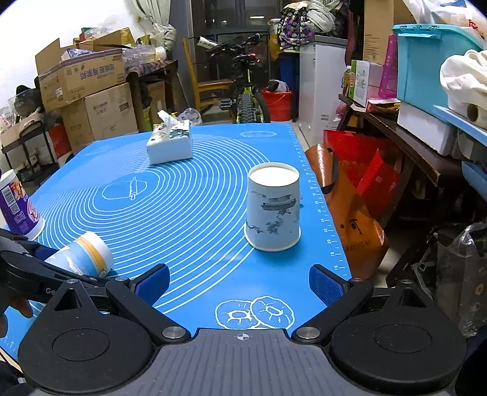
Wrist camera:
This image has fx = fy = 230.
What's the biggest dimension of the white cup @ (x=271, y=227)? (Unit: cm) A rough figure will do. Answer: 10
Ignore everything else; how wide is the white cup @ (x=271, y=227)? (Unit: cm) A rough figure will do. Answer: 5
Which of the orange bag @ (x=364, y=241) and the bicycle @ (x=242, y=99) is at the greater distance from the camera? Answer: bicycle
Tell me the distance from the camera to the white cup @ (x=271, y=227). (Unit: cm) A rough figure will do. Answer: 23
